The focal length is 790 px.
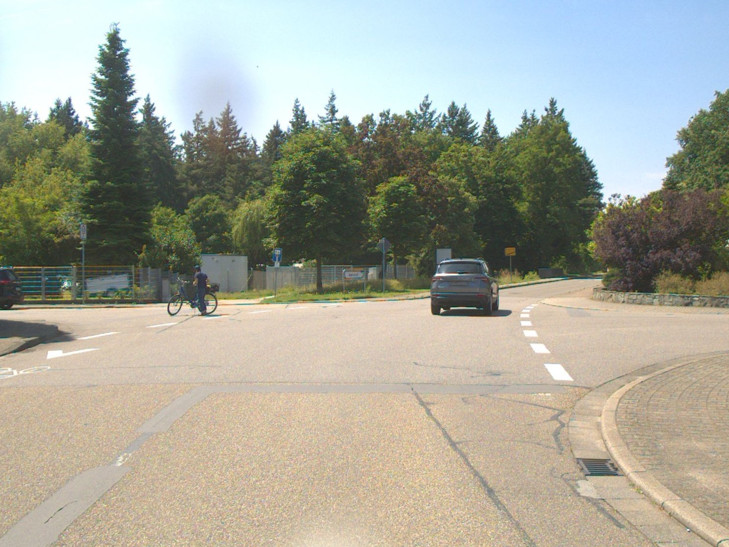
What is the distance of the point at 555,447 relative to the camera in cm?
699

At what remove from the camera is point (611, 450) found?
6.83 metres

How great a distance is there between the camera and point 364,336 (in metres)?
16.5

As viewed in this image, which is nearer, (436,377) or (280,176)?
(436,377)

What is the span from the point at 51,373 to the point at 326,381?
14.1 feet

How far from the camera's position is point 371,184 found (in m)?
57.4

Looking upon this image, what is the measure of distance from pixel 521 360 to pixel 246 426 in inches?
233

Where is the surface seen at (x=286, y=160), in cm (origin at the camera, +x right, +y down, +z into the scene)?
(-474, -661, 4815)

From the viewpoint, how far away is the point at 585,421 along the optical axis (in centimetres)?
798

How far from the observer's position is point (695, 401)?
28.9 feet

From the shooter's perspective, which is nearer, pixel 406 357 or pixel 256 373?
pixel 256 373

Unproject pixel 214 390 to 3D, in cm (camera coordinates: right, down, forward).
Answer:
(-184, 137, 970)

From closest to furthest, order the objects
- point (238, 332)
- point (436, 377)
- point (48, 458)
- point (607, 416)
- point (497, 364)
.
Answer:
point (48, 458)
point (607, 416)
point (436, 377)
point (497, 364)
point (238, 332)

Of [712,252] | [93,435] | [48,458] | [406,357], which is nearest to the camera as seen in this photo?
[48,458]

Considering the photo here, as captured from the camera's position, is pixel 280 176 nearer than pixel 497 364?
No

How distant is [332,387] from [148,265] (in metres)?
30.7

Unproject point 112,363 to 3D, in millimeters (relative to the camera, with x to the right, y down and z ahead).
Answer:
(-4025, 1371, 12576)

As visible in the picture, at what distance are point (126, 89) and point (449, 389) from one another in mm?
36148

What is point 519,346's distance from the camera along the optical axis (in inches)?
567

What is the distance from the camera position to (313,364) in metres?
11.9

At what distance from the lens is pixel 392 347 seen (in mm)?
14076

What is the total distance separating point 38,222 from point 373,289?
17.9 meters

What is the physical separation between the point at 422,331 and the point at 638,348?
4.98 meters
